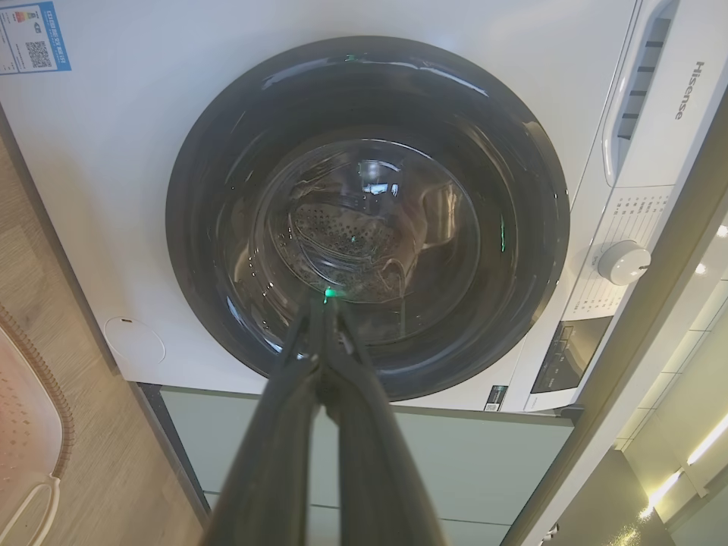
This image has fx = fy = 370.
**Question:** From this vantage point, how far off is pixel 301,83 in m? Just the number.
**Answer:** 0.347

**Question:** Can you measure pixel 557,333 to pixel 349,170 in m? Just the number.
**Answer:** 0.368

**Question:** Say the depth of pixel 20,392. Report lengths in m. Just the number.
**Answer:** 0.352

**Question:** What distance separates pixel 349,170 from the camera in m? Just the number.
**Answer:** 0.437

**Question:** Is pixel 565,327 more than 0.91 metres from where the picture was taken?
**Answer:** No

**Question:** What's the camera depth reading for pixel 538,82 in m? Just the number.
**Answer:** 0.363

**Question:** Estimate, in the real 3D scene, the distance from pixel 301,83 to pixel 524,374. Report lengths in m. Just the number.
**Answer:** 0.514

